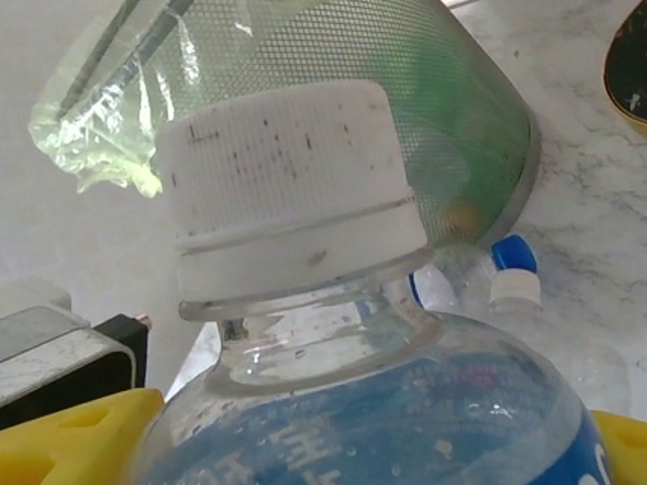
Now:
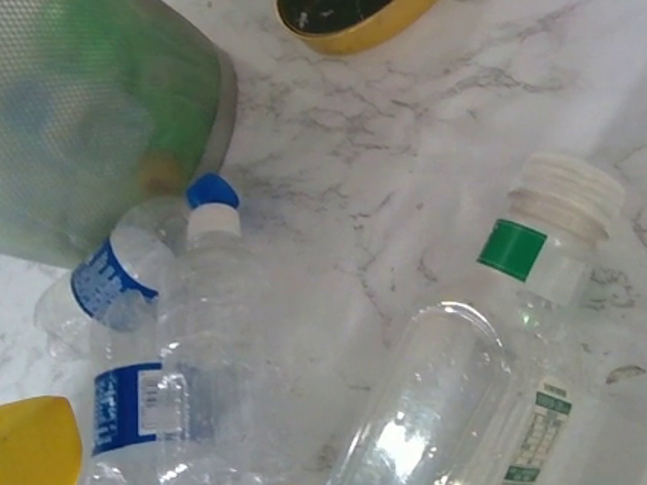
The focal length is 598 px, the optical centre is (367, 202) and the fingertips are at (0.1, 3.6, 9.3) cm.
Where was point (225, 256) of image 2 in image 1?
[528, 326]
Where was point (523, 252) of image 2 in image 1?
out of view
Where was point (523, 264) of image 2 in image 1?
out of view
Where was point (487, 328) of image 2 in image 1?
out of view
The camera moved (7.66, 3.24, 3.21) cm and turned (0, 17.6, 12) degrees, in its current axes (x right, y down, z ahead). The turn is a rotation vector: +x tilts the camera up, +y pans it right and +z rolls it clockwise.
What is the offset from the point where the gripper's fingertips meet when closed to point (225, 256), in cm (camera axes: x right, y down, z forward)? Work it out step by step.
Same point in image 1: (528, 326)
Lens distortion: small
With the camera's turn undone = (528, 326) rotated by (0, -17.6, -12) degrees = (363, 305)
Parallax in x = 363 - 225 = 138 px
Pixels from centre = 363 - 367 = -4 px
Depth = (focal length * move right - pixels from centre * move ahead) / parallax = (598 * 7.66 - (-4) * 3.21) / 138 = (4580.68 - (-12.84)) / 138 = 4593.52 / 138 = 33.3 cm
Right of the camera = (x - centre x) * depth / focal length = (225 - 367) * 33.3 / 598 = -7.9 cm
Down from the camera = (y - centre y) * depth / focal length = (256 - 202) * 33.3 / 598 = 3.0 cm
From the fingertips = (right, down, depth) - fingertips = (-7.9, 3.0, 33.3) - (0.1, 3.6, 9.3) = (-8.0, -0.6, 24.0) cm
Is that point where the fingertips would close? no
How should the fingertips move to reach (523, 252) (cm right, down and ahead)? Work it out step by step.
Same point in image 1: out of view, so can't triangulate
Estimated depth ≈ 21.0 cm
Right of the camera = (x - centre x) * depth / focal length = (523 - 367) * 21.0 / 598 = 5.5 cm
Down from the camera = (y - centre y) * depth / focal length = (252 - 202) * 21.0 / 598 = 1.8 cm
From the fingertips = (right, down, depth) - fingertips = (5.5, 1.8, 21.0) - (0.1, 3.6, 9.3) = (5.4, -1.8, 11.7) cm
Is that point where the fingertips would close? no
